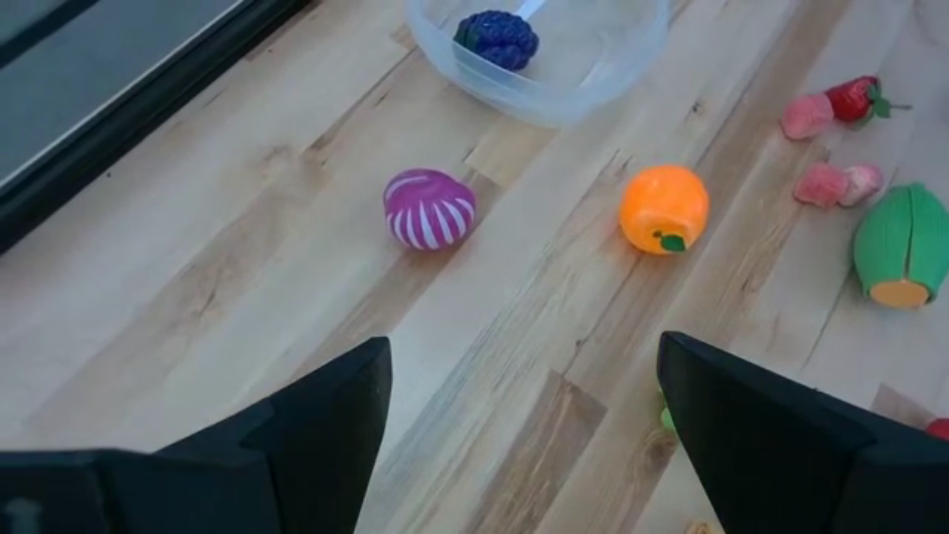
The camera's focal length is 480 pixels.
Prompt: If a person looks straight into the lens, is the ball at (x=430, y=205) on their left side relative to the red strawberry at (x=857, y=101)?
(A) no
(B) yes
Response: A

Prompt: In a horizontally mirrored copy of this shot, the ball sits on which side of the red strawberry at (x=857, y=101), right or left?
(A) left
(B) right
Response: B

